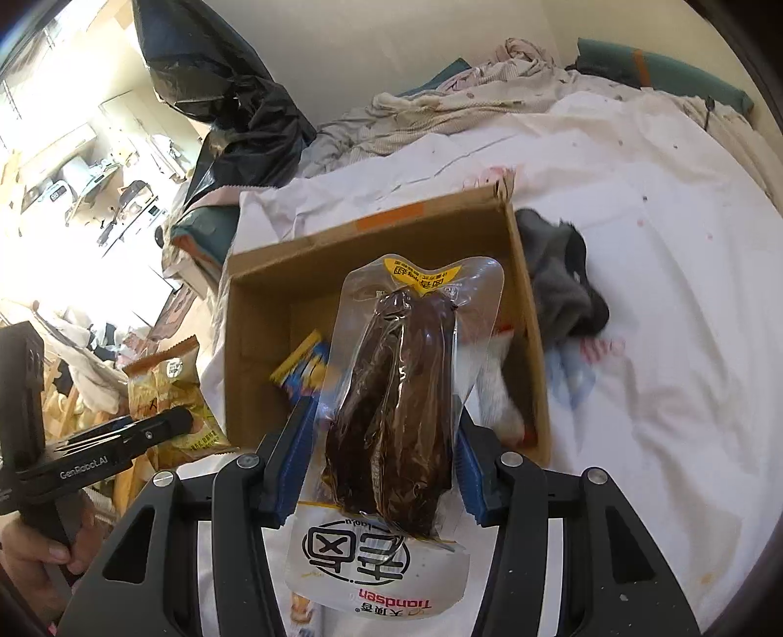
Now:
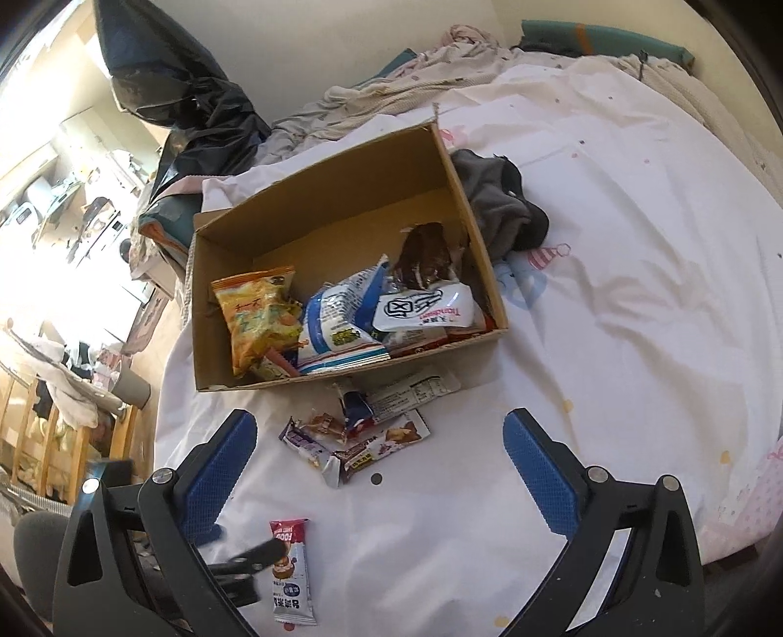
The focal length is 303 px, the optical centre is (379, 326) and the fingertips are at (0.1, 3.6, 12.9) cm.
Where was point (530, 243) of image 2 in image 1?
[586, 331]
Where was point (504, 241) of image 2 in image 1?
[560, 329]
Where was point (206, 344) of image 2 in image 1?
[238, 396]
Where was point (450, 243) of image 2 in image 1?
[504, 325]
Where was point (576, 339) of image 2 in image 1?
[610, 449]
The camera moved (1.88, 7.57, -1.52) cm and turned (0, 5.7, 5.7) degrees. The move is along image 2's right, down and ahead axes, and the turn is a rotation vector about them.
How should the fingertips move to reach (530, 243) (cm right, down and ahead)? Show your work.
Same point in image 1: (586, 331)
Lens distortion: too large to triangulate
Depth ≈ 28.4 cm
Right of the camera ≈ 16.1 cm
Down from the camera ≈ -8.7 cm
From the fingertips = (right, down, depth) − fingertips = (16.1, -8.7, 28.4) − (0.1, 3.6, 12.9) = (16.0, -12.3, 15.5) cm
Between the fingers? no
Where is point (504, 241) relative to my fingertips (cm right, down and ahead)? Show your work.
Same point in image 1: (560, 329)
Lens distortion: too large to triangulate
Depth ≈ 28.9 cm
Right of the camera ≈ 13.1 cm
Down from the camera ≈ -8.8 cm
From the fingertips = (right, down, depth) − fingertips = (13.1, -8.8, 28.9) − (0.1, 3.6, 12.9) = (13.0, -12.4, 16.0) cm
Between the fingers? no
